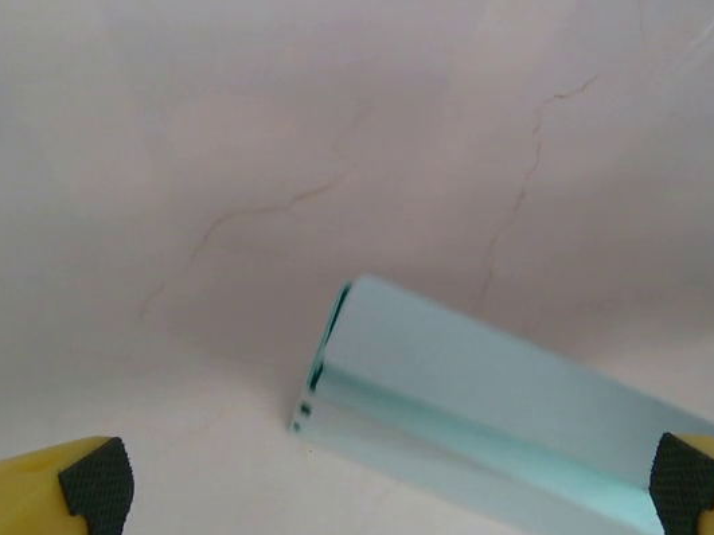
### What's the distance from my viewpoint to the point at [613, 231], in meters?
Somewhere near 0.336 m.

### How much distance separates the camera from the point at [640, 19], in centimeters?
Roughly 42.8 cm.

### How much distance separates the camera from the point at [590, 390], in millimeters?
It's about 174 mm away.

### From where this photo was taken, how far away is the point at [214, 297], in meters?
The point at [214, 297] sits about 0.278 m away.

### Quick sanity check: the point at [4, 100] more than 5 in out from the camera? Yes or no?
yes

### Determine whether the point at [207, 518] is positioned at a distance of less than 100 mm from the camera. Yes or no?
no

